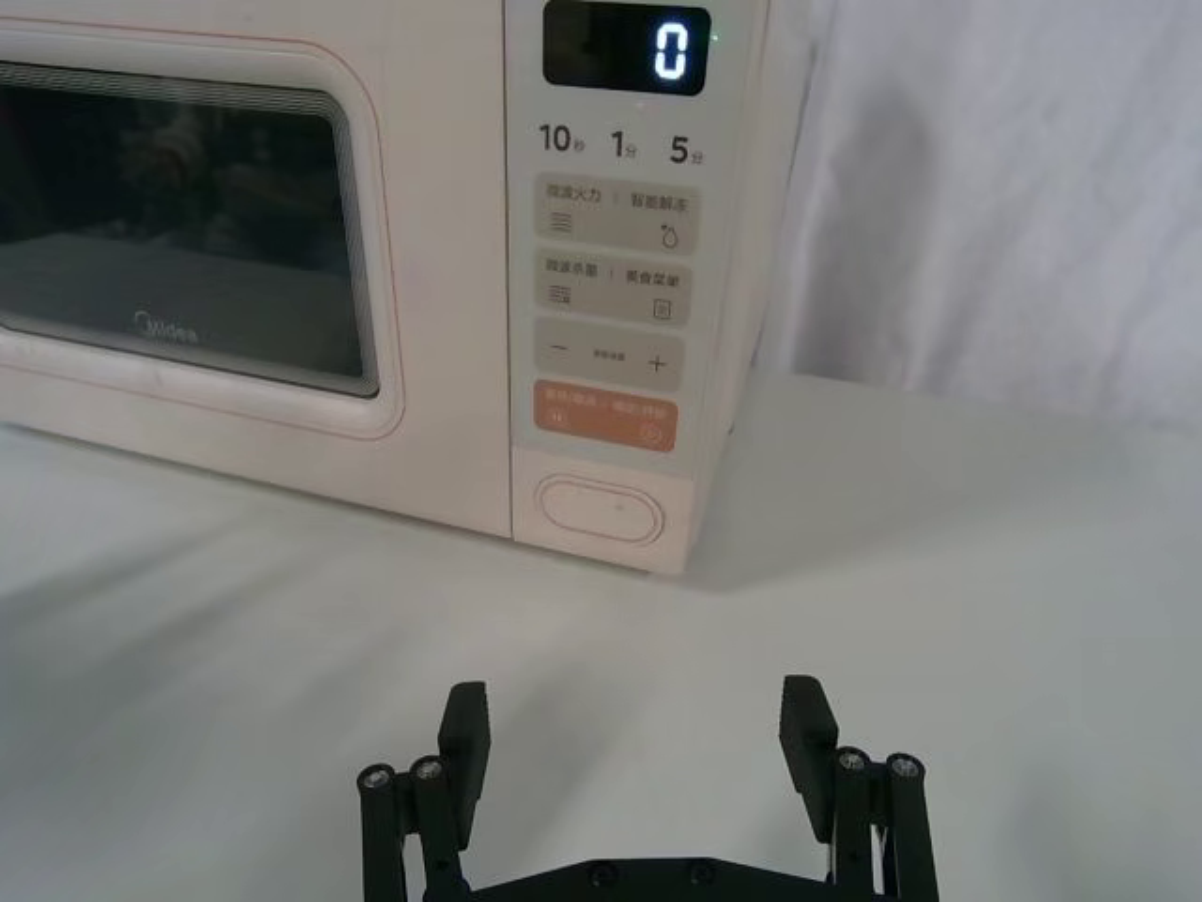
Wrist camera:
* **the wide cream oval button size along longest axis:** 2.2 in.
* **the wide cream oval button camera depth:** 12.6 in.
